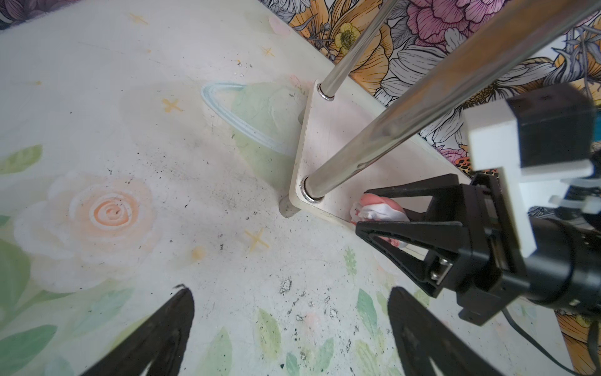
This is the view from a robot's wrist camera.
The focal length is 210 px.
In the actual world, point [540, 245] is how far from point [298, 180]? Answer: 186 mm
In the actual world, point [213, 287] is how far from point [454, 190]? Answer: 238 mm
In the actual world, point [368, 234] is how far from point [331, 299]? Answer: 118 mm
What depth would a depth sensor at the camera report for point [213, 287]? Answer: 208 mm
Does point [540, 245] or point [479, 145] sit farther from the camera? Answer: Point [540, 245]
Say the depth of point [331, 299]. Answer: 262 mm
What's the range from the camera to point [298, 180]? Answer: 226 mm
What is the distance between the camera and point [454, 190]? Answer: 183 mm
